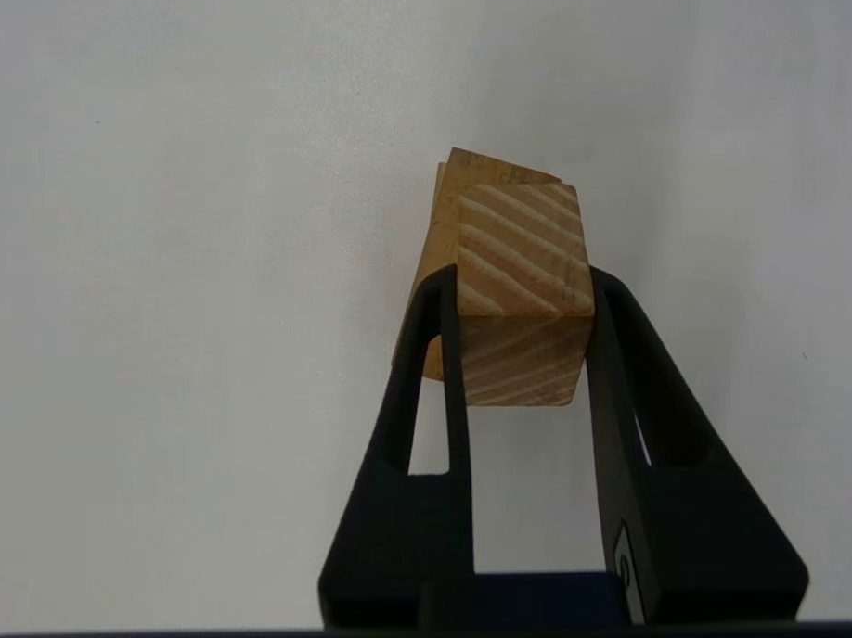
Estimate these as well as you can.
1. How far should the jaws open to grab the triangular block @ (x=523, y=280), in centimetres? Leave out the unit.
2.6
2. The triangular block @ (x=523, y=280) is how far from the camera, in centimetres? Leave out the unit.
11.4
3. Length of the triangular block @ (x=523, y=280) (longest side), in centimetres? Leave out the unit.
4.8
